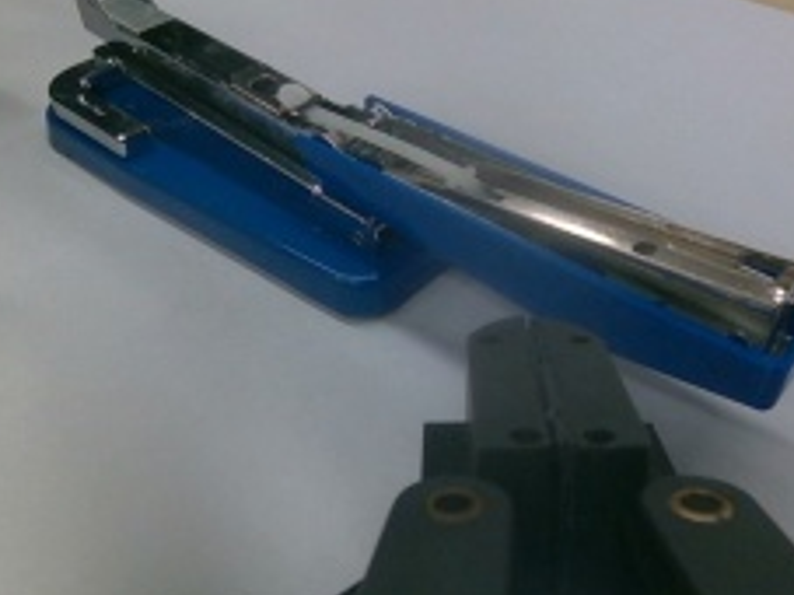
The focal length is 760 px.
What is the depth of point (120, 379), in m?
0.160
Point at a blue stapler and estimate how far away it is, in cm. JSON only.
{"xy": [351, 197], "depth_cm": 16.9}
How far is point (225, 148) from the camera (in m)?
0.190
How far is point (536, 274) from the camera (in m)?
0.144
